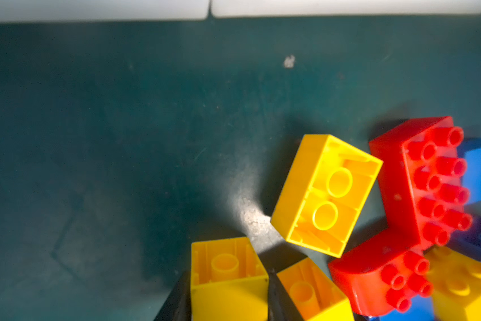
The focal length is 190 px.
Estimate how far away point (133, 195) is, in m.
0.094
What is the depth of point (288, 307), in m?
0.067
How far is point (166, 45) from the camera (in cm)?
8.6
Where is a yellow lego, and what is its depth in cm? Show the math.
Pixel: (333, 172)
Endpoints: (300, 245), (346, 143)
Span in the image = √((346 − 300)² + (245 − 143)²) = 112 px
Physical span ≈ 4.9 cm
Distance from the camera = focal length × physical span / span in the image = 190 × 4.9 / 112 = 8.3 cm
